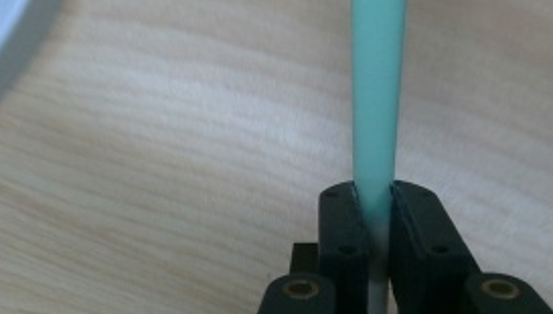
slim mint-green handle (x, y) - [377, 69]
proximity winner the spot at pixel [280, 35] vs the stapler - not in view
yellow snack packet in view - no
